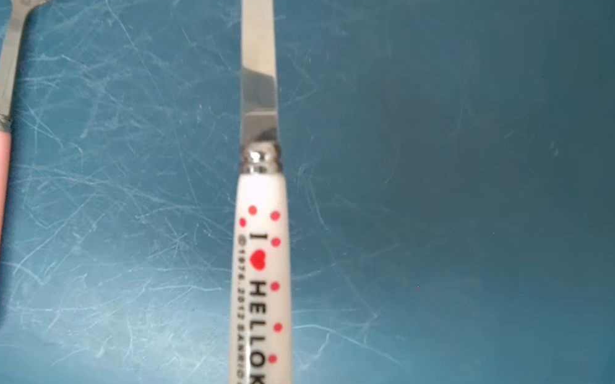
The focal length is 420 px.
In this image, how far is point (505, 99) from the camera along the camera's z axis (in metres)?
0.200

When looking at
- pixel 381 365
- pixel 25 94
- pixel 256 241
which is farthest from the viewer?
pixel 381 365

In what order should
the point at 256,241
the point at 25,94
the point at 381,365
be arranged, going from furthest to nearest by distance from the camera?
1. the point at 381,365
2. the point at 25,94
3. the point at 256,241

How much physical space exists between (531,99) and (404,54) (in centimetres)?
6.2

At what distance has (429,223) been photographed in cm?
19.3

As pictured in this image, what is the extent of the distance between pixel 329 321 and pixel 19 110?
0.156 metres

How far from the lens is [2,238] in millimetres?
162

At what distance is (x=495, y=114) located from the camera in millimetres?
199

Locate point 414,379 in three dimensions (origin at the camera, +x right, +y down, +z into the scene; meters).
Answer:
(0.048, 0.081, 0.192)

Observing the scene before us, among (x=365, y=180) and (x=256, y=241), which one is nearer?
(x=256, y=241)

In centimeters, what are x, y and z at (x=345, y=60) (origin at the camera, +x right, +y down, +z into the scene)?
(1.5, -5.2, 18.7)

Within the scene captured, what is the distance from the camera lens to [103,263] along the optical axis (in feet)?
0.552

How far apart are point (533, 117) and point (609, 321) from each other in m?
0.097

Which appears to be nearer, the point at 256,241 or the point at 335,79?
the point at 256,241

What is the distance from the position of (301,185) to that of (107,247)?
0.285ft

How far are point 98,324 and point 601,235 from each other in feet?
0.758

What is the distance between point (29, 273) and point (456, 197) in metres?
0.189

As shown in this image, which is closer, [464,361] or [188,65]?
[188,65]

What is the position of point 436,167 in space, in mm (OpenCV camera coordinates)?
(56, -10, 193)

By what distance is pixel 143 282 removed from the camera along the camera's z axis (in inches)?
6.73

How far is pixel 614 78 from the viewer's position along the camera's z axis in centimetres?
21.0

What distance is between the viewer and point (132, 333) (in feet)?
0.557

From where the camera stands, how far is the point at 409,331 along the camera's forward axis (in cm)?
19.1
